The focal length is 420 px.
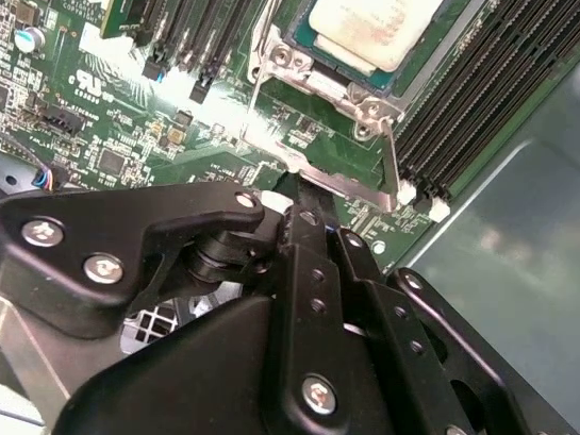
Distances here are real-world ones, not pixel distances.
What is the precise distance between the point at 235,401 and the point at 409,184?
0.513 ft

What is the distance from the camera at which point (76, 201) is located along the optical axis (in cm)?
7.9

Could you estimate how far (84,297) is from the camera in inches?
2.47

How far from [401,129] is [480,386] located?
130 millimetres

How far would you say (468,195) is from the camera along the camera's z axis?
0.214m

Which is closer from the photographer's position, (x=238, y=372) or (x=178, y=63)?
(x=238, y=372)

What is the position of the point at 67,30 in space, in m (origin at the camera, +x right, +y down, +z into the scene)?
(-0.093, -0.079, 0.172)

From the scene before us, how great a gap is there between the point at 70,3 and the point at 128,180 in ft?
0.270

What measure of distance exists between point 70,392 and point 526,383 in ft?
0.308

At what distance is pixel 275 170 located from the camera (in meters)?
0.211

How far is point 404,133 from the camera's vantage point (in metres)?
0.198

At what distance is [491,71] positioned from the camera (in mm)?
183

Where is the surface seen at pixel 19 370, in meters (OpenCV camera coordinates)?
(-0.043, 0.025, 0.066)

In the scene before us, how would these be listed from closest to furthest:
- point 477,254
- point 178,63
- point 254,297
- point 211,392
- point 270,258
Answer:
point 211,392, point 254,297, point 270,258, point 178,63, point 477,254

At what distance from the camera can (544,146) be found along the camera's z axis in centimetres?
18.5

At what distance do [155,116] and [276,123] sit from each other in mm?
56

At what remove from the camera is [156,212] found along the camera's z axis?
0.295 feet

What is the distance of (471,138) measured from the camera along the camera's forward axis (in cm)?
20.1

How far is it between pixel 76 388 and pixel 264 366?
0.029 metres

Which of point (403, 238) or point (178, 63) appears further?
point (403, 238)

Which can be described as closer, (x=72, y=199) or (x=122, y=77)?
(x=72, y=199)

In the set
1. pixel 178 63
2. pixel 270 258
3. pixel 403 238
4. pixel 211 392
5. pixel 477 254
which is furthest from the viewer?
pixel 403 238

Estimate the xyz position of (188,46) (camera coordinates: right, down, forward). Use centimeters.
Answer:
(-4.2, -7.1, 17.3)
